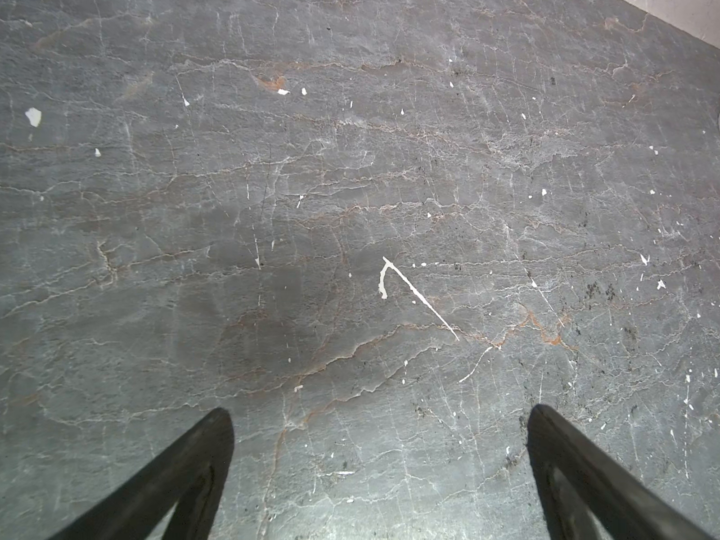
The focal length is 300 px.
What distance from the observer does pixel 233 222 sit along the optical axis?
0.585 feet

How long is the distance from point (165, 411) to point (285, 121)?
0.546 ft

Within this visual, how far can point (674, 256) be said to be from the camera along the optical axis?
0.259 metres

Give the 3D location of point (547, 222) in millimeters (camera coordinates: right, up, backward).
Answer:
(152, 36, -232)

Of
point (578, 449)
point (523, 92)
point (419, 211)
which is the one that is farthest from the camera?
point (523, 92)

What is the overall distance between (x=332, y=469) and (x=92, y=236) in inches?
6.48

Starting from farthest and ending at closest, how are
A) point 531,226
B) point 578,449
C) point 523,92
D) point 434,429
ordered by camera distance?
point 523,92 → point 531,226 → point 434,429 → point 578,449

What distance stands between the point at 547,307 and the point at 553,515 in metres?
0.165

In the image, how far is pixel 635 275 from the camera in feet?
0.794

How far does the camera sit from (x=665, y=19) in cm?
37.1

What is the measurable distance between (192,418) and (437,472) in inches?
5.19

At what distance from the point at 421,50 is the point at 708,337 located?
341 mm

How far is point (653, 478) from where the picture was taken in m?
0.203

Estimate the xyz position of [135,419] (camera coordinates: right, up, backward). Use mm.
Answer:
(-102, -64, -149)

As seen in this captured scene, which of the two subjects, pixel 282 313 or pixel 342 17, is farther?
pixel 342 17

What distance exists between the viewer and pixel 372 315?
18.4 cm

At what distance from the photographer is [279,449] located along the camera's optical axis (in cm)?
15.8

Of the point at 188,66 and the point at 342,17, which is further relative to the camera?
the point at 342,17

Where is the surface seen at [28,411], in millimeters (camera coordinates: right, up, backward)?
(-141, -57, -142)

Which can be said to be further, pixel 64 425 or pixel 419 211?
pixel 419 211

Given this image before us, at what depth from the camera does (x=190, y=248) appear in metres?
0.170

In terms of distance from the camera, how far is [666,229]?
26.6 cm

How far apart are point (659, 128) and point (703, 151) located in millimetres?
69
